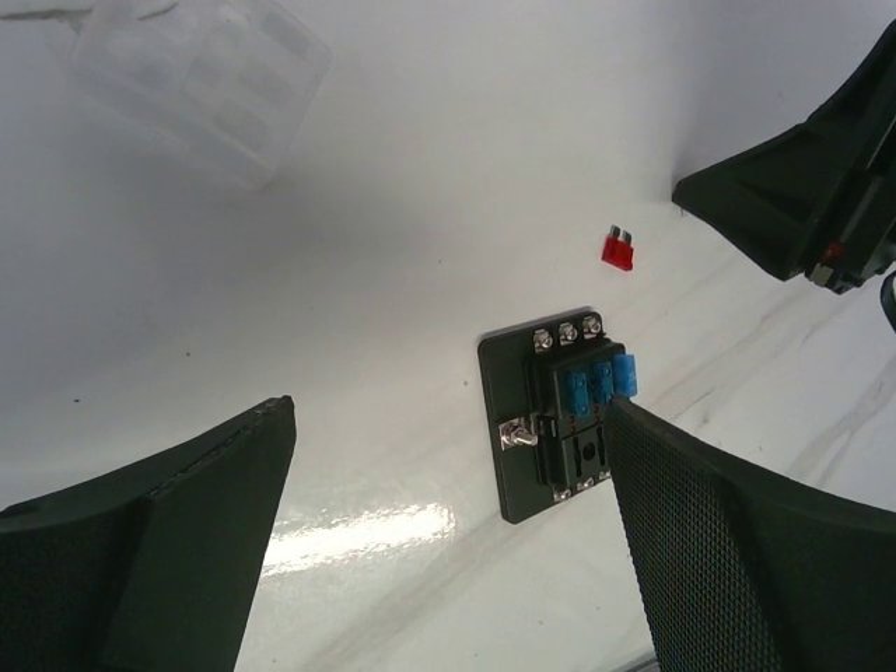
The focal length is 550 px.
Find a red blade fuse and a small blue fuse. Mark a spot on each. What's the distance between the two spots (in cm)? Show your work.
Red blade fuse: at (618, 255), depth ≈ 27.2 cm
Small blue fuse: at (577, 378), depth ≈ 23.1 cm
Gap across the image ≈ 6.5 cm
Depth gap = 27.2 - 23.1 = 4.1 cm
Distance = √(gap across the image² + depth gap²) = √(6.5² + 4.1²) = 7.7 cm
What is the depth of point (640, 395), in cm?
29.1
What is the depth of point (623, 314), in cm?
28.1
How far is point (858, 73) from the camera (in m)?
0.198
